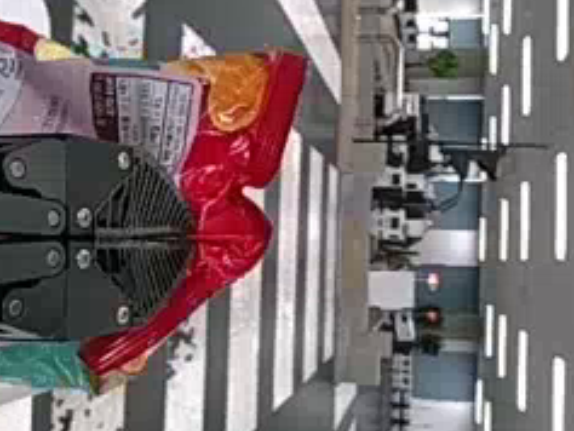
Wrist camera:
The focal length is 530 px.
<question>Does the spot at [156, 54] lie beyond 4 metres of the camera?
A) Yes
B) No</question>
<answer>B) No</answer>
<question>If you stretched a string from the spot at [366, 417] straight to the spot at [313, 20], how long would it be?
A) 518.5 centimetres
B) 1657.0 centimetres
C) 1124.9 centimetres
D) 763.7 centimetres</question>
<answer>D) 763.7 centimetres</answer>
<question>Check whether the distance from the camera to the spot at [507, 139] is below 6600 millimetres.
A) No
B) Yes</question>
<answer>A) No</answer>
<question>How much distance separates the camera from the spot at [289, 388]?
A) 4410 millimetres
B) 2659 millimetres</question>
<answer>A) 4410 millimetres</answer>
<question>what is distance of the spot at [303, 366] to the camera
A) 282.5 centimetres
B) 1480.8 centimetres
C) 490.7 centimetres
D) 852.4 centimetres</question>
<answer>C) 490.7 centimetres</answer>
